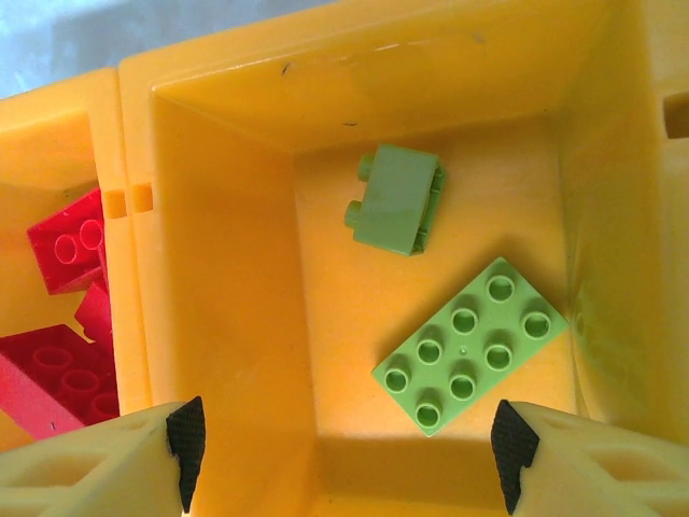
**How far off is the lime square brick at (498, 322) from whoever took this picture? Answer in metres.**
0.143m

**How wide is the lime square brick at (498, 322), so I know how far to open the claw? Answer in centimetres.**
3.1cm

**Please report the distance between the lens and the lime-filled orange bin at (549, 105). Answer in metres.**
0.132m

